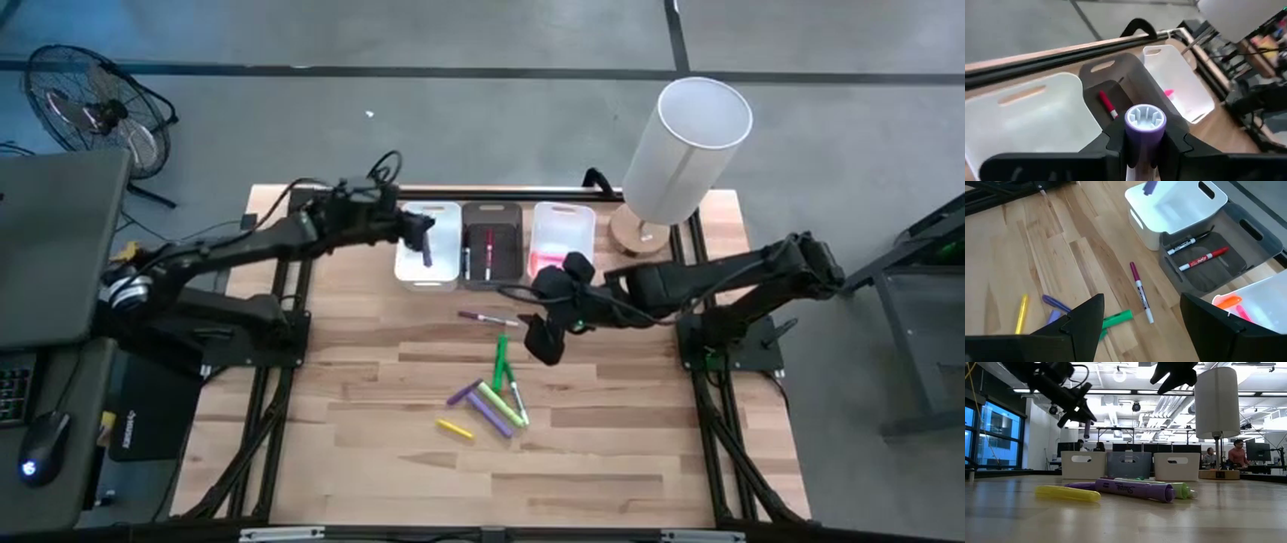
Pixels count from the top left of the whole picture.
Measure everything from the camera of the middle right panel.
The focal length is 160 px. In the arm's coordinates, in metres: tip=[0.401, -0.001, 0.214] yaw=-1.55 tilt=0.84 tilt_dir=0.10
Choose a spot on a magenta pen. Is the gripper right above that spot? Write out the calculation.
Magenta pen: pixel (1140, 290)
Going straight down, the gripper lands at: (1144, 336)
Offset right in the image ≈ -0.005 m
Offset up in the image ≈ 0.090 m
Image right, in the arm's axes = (cos(yaw), sin(yaw)) = (cos(-1.55), sin(-1.55)) = (0.021, -1.000)
Image up, in the arm's axes = (-sin(yaw), cos(yaw)) = (1.000, 0.021)
Move = offset right × image right + offset up × image up = -0.005 × (0.021, -1.000) + 0.090 × (1.000, 0.021) = (0.090, 0.007) m
Goal = tip + move = (0.401, -0.001) + (0.090, 0.007) = (0.491, 0.006) m
Distance to move = √(0.090² + 0.007²) = 0.090 m
Lined up (within 0.02 m)? 0.090 ≥ 0.02, so no
